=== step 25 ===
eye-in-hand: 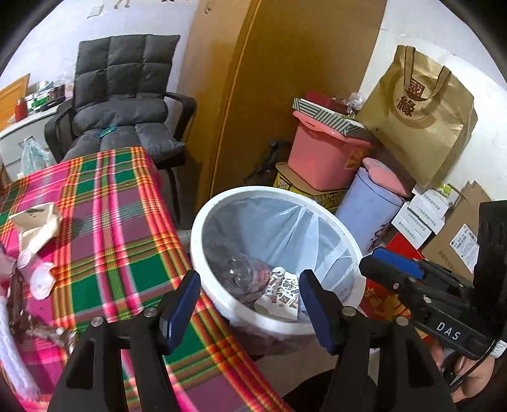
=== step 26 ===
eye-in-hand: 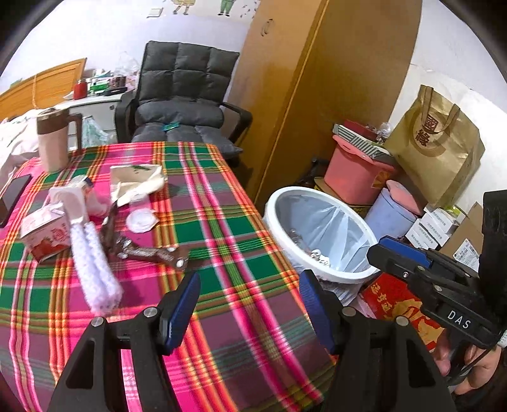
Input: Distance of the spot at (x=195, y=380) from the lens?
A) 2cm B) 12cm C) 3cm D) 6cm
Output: B
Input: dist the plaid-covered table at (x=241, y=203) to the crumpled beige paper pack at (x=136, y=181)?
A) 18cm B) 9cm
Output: A
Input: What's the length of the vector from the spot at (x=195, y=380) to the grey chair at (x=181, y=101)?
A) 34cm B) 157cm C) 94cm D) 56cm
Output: C
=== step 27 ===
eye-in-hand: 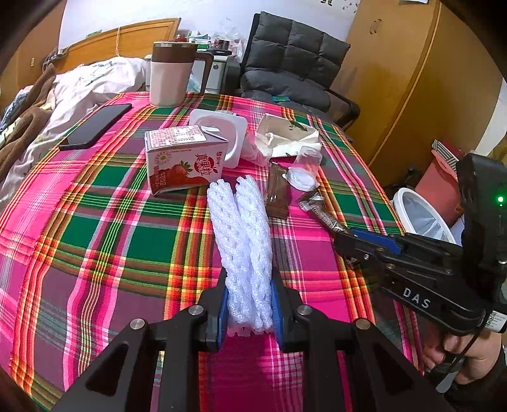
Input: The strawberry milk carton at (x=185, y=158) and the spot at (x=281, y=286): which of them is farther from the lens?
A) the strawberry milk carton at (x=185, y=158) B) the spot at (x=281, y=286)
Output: A
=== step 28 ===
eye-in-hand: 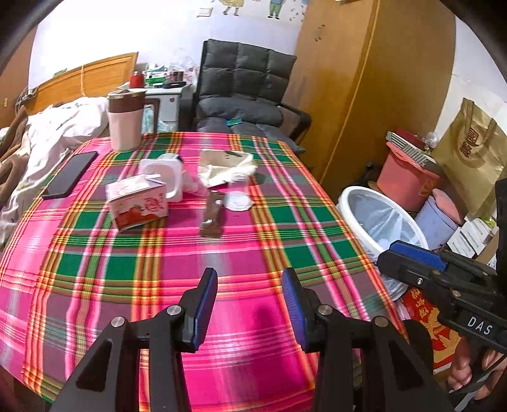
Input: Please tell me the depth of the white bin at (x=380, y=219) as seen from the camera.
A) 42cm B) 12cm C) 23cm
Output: A
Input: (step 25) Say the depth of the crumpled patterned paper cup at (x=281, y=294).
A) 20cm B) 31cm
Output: B
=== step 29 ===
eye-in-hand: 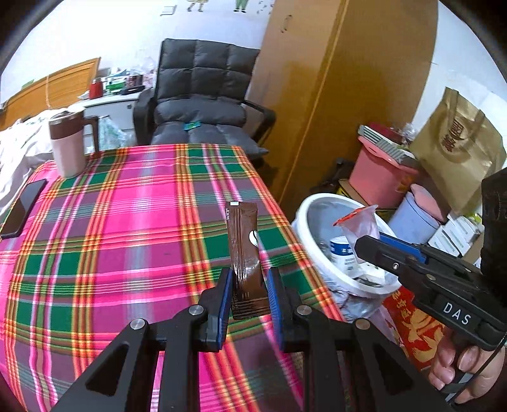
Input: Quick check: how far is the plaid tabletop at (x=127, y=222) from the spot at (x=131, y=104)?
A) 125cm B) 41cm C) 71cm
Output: C
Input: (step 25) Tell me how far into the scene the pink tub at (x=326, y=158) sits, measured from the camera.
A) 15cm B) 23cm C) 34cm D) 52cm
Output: D
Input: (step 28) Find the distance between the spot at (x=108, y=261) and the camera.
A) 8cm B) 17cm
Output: B
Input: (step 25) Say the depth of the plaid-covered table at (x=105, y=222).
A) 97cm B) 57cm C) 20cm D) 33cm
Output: C
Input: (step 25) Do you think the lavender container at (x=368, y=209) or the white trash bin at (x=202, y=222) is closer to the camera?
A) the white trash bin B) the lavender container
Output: A
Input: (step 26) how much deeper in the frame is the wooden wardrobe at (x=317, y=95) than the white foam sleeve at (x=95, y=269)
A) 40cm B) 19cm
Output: A
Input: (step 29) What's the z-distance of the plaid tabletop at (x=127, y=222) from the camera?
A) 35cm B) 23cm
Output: B
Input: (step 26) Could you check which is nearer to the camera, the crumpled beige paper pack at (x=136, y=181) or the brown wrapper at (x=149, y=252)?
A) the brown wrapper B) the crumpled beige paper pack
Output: A
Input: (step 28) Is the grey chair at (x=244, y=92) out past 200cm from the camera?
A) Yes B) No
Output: B
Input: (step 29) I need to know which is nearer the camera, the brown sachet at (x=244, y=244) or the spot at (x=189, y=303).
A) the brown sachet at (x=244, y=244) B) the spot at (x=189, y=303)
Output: A
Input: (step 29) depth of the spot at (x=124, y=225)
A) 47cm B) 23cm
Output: B
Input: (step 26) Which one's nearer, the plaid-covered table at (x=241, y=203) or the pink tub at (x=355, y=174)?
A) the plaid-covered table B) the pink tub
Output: A
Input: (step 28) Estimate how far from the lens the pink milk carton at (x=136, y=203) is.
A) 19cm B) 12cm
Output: A
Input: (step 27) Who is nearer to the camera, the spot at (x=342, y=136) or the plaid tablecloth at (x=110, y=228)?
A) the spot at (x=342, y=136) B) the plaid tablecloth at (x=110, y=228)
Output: B
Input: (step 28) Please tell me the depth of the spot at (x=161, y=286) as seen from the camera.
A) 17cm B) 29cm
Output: A
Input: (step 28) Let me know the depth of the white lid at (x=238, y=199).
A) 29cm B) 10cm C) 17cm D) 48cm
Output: A
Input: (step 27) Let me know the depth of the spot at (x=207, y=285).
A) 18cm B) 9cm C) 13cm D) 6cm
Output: C
